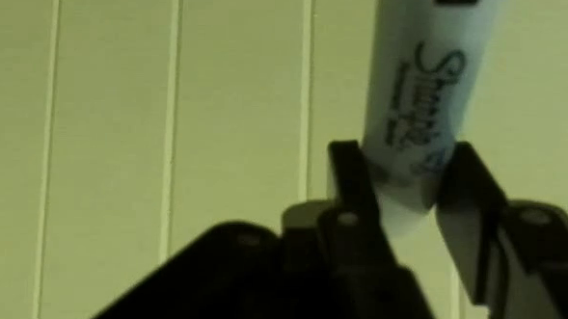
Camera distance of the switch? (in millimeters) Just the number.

Not in this picture.

Estimate depth: pixel column 289, row 132. (in millimeters) Just the number.

395

If I drew a straight line from pixel column 154, row 160 to pixel column 401, row 94, how long would it be? (in millimeters) Just the number.

302

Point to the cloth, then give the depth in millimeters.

Not in view.

